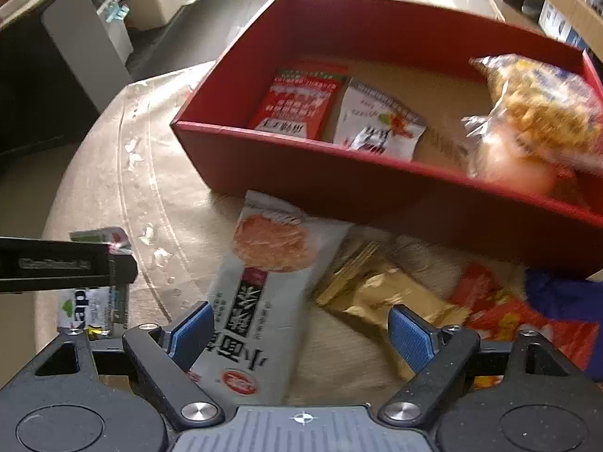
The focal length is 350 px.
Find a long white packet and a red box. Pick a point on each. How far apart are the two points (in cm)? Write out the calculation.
Long white packet: at (281, 250), depth: about 18.4 cm
Red box: at (438, 205), depth: about 16.4 cm
Difference across the image: about 8.3 cm
Depth difference = 18.4 - 16.4 = 2.0 cm
Distance = sqrt(difference across the image^2 + depth difference^2) = sqrt(8.3^2 + 2.0^2) = 8.5 cm
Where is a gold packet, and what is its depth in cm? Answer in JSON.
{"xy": [369, 284], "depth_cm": 18.8}
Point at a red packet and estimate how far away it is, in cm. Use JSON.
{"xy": [297, 103], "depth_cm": 25.2}
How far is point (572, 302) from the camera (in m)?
0.16
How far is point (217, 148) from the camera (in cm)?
18.5
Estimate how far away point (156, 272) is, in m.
0.21
